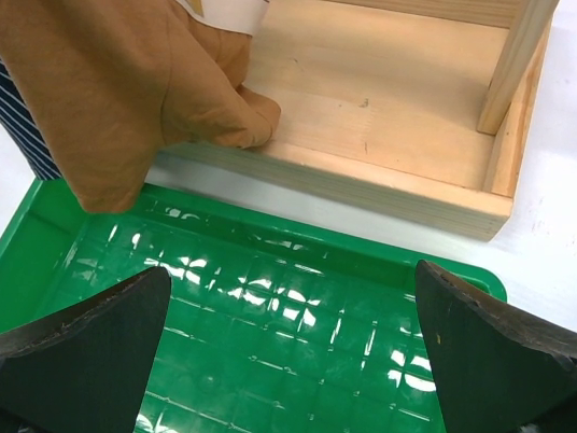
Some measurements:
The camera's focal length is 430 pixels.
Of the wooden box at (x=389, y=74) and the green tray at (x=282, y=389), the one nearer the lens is the green tray.
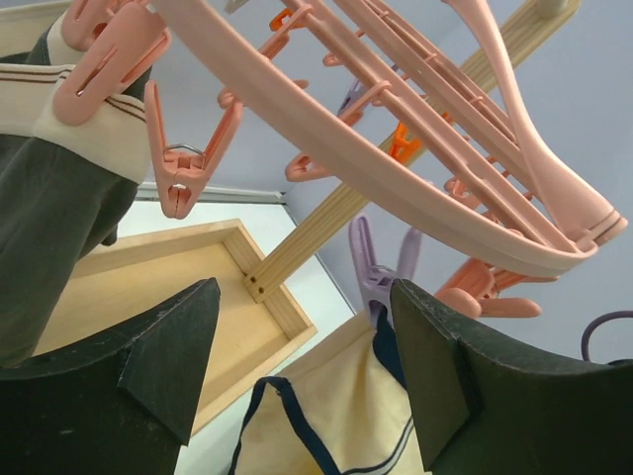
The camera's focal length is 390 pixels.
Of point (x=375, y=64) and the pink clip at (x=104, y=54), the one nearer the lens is the pink clip at (x=104, y=54).
